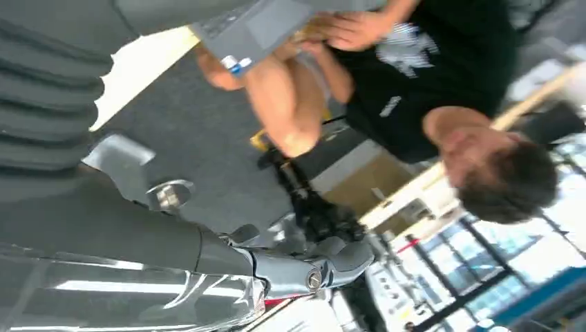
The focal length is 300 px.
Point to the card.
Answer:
[305, 33]

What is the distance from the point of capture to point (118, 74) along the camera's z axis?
50.0cm

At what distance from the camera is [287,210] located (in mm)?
3378
